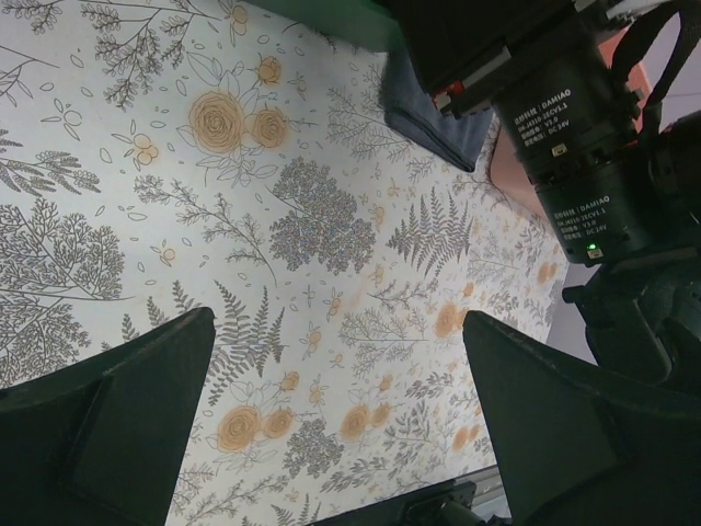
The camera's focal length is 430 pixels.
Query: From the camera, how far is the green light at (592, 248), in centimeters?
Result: I'd estimate 22.2 centimeters.
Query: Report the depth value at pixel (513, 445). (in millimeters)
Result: Around 108 millimeters.
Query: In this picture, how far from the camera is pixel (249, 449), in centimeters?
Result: 36.4 centimeters, roughly.
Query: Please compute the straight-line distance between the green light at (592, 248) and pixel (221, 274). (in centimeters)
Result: Just about 23.5 centimeters.
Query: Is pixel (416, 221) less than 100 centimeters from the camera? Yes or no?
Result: yes
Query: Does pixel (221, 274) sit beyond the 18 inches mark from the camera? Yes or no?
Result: no
